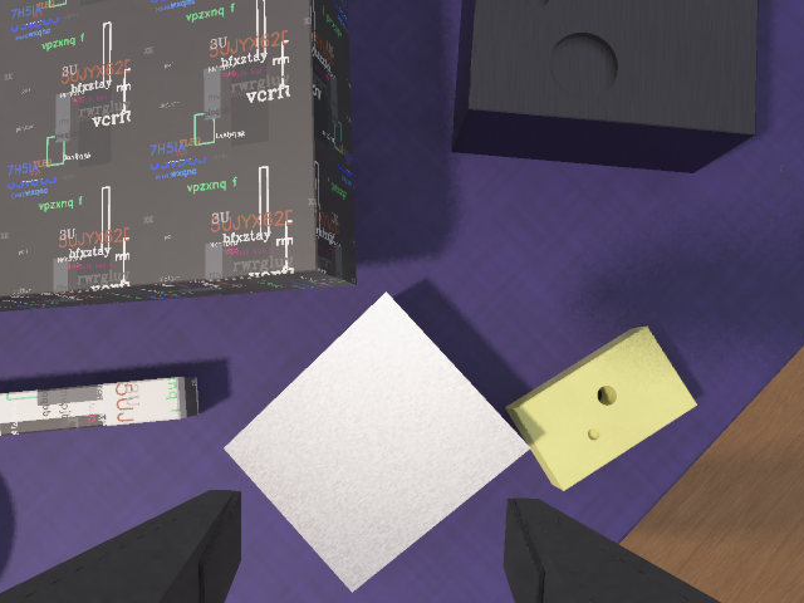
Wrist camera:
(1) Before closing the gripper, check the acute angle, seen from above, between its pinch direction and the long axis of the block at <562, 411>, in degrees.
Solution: 33°
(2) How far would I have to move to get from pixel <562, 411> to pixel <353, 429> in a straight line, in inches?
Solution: 3.7 inches
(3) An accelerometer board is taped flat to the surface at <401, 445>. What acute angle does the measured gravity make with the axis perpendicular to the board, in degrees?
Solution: 22°
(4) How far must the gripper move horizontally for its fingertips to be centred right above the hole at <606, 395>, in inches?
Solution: 4.4 inches
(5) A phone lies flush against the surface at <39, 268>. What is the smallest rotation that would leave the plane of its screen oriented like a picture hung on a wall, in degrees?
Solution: 72°
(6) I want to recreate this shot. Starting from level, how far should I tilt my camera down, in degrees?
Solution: 83°
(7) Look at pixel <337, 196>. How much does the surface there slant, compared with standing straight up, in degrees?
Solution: 18°
